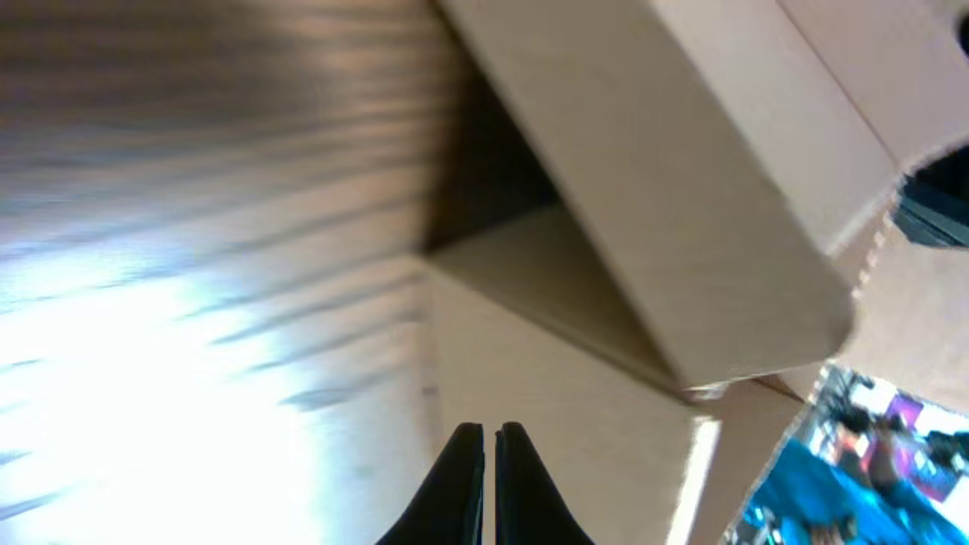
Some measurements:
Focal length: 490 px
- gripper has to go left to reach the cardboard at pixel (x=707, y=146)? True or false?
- false
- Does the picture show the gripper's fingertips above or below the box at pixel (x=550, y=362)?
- below
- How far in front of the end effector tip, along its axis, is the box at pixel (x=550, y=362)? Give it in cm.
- roughly 5 centimeters
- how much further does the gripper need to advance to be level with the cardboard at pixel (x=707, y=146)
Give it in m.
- roughly 0.04 meters
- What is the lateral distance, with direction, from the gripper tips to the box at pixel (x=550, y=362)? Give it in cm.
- 2 centimeters right
